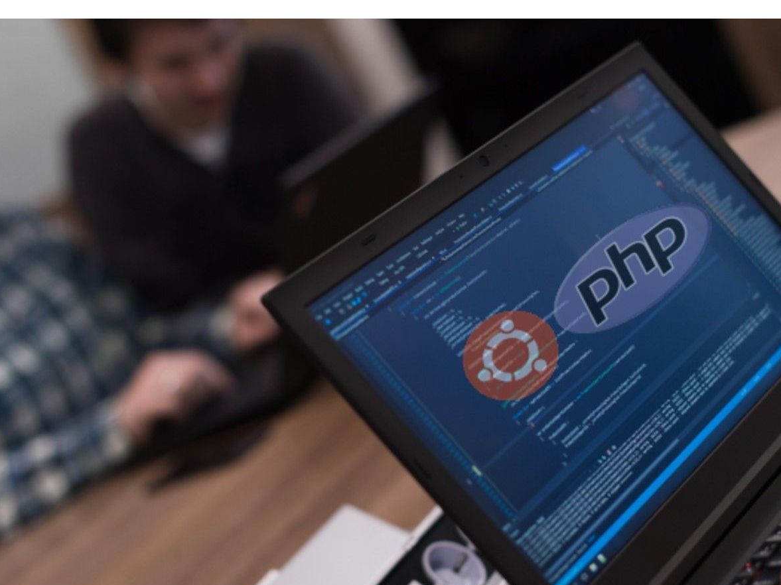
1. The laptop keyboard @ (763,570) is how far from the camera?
76.9 centimetres.
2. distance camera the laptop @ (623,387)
81.0 centimetres.
